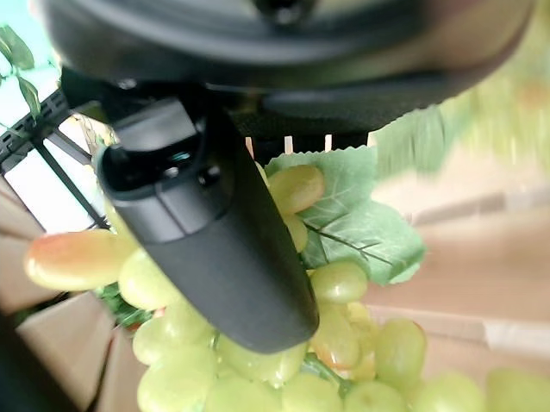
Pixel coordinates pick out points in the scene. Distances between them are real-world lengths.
Q1. How far does the spot at (298, 351) sit from the spot at (379, 111)?
A1. about 7.9 cm

Q2. Work out how far the spot at (23, 341) is from the spot at (27, 381).
A2. about 1.9 cm

Q3. Give me the range from the camera to the spot at (151, 326).
A3. about 9.2 cm

